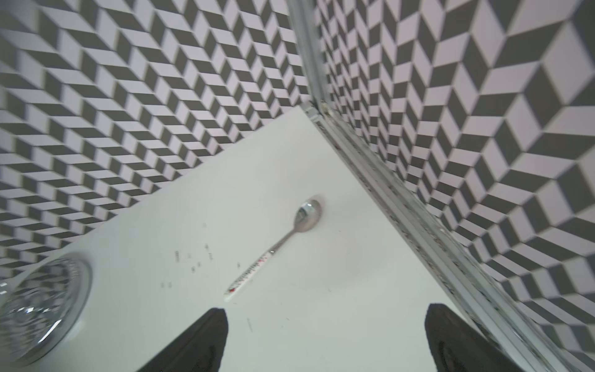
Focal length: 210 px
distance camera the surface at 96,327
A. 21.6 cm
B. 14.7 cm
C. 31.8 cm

C. 31.8 cm

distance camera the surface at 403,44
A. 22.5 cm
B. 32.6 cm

A. 22.5 cm

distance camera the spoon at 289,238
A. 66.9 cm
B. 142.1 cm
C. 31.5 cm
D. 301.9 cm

C. 31.5 cm

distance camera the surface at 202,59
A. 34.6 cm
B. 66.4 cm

A. 34.6 cm

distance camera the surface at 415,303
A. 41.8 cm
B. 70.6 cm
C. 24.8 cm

C. 24.8 cm

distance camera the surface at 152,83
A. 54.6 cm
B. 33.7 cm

B. 33.7 cm

